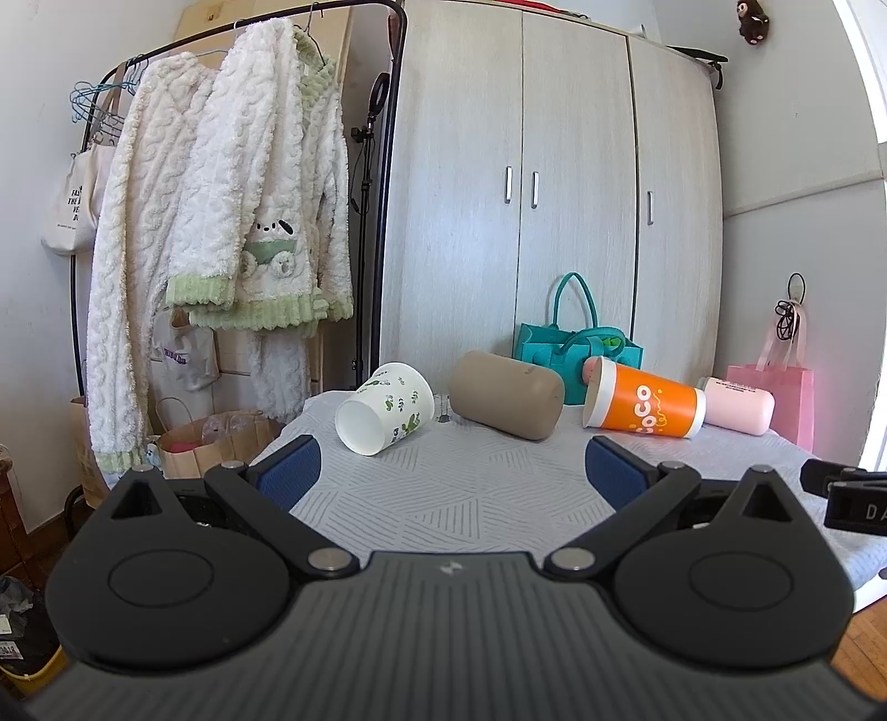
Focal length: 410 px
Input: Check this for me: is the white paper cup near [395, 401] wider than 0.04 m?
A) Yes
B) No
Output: A) Yes
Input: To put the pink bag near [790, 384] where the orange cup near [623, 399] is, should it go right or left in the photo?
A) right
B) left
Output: B) left
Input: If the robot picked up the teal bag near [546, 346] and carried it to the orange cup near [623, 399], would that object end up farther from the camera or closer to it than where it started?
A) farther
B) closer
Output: B) closer
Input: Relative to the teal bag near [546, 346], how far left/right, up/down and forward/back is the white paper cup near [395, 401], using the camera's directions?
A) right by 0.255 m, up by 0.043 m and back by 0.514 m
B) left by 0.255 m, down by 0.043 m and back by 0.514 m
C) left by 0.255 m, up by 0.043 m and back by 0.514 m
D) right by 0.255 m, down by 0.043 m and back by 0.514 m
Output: B) left by 0.255 m, down by 0.043 m and back by 0.514 m
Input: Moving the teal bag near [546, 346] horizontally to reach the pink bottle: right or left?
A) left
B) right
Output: B) right
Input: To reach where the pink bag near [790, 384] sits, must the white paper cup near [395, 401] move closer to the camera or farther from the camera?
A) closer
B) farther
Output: B) farther
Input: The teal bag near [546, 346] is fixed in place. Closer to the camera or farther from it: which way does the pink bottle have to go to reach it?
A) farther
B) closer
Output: A) farther
